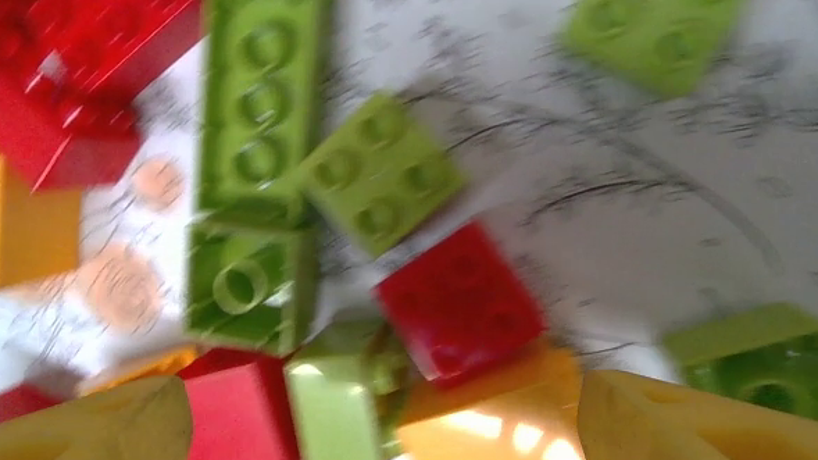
(1) If you scanned the image starting at its right edge, which would you reach last, the green brick seen at (339, 421) or the orange brick seen at (499, 442)? Answer in JSON.
Solution: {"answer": "the green brick"}
(2) If a zoomed-in crop is centered on the orange brick seen at (499, 442) and I want it on the green brick seen at (339, 421) instead, which way do I slide the crop, left or right? Answer in JSON.
Solution: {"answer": "left"}
